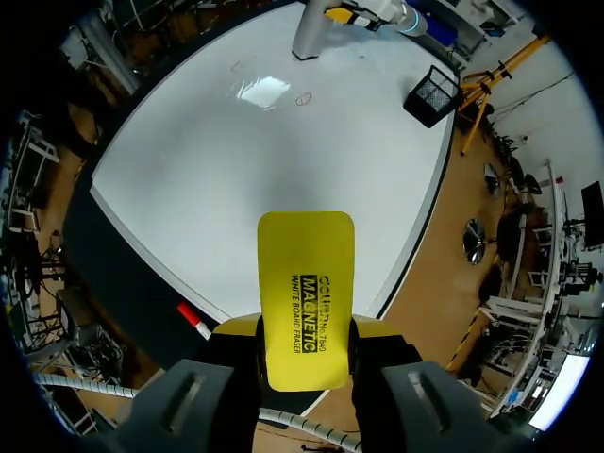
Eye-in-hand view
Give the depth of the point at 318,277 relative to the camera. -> 94 millimeters
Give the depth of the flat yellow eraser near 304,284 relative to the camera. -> 93 millimeters
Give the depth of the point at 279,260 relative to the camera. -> 94 millimeters
